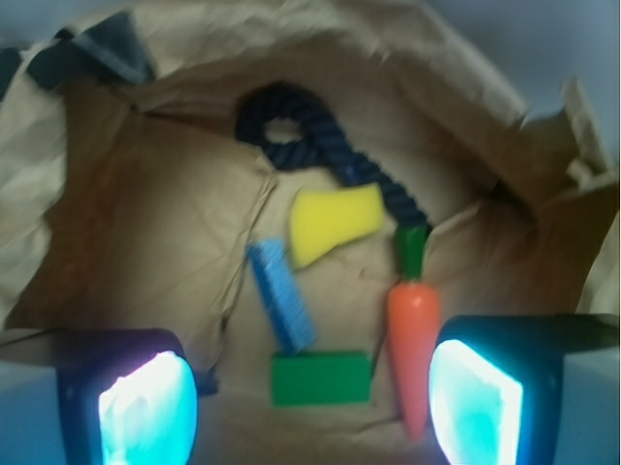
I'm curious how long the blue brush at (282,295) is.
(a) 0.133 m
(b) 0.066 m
(b)
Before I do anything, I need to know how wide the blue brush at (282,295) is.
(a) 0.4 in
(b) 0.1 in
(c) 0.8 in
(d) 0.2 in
(c)
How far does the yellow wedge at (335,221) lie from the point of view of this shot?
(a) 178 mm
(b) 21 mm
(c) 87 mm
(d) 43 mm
(a)
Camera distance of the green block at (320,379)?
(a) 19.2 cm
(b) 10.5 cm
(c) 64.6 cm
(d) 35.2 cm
(a)
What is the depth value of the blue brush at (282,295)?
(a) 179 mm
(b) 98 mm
(a)
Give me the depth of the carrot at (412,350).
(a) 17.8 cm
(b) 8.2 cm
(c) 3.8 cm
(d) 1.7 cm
(a)
